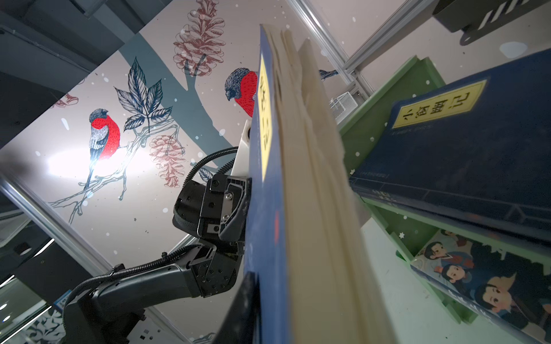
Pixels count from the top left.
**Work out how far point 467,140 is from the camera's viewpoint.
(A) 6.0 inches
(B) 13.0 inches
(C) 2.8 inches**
A

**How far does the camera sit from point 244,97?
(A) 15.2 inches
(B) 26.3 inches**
B

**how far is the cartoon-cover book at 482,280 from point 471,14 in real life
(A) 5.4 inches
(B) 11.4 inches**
B

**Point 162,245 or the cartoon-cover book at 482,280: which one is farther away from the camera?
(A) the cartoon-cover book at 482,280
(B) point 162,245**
B

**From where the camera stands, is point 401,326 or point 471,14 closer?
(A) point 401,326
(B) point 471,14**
B

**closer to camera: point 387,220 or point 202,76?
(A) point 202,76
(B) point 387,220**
B

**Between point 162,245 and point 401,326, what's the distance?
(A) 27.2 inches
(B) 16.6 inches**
A

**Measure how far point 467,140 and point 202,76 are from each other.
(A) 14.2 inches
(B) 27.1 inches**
B

